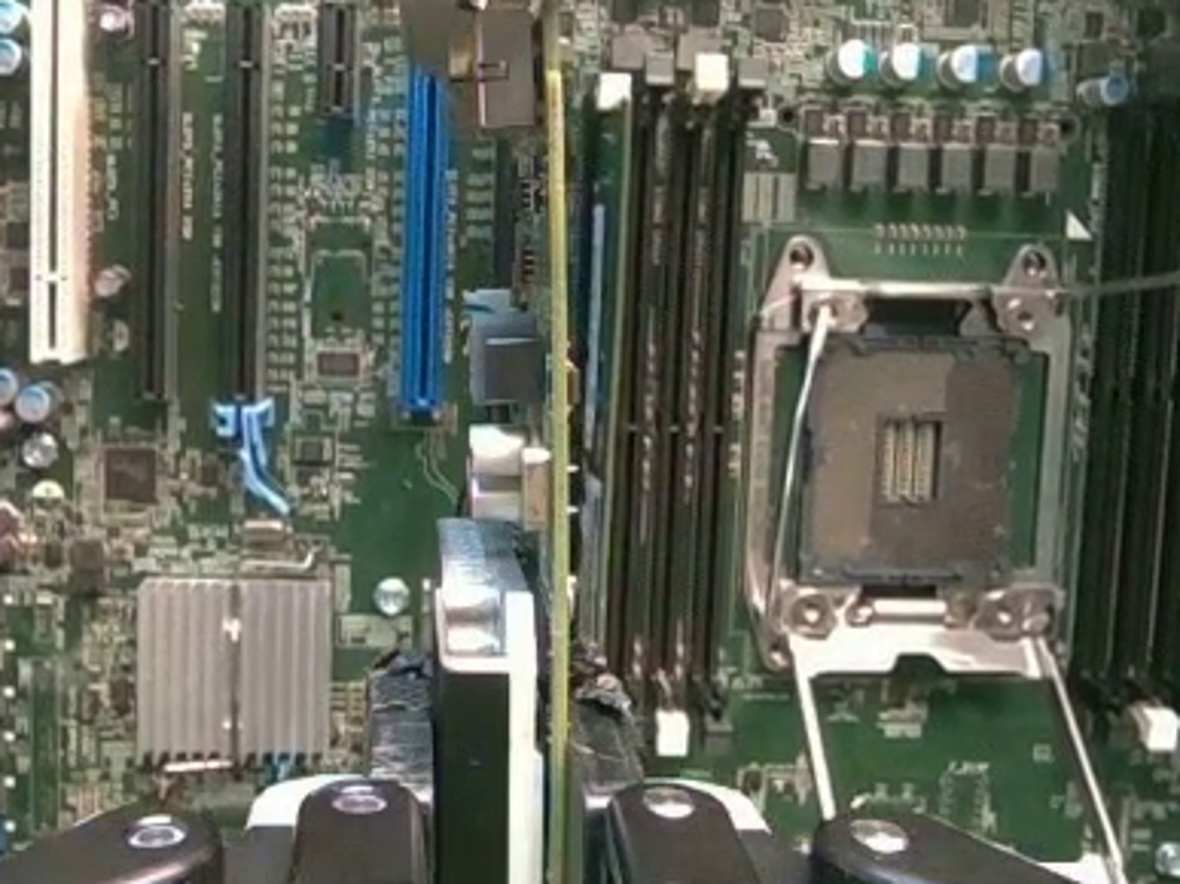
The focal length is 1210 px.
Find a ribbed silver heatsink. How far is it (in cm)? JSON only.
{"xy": [230, 669], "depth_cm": 28.0}
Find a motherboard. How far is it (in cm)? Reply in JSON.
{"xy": [349, 330], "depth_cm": 27.9}
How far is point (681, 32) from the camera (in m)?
0.275
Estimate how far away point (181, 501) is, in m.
0.280
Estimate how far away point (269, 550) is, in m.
0.281
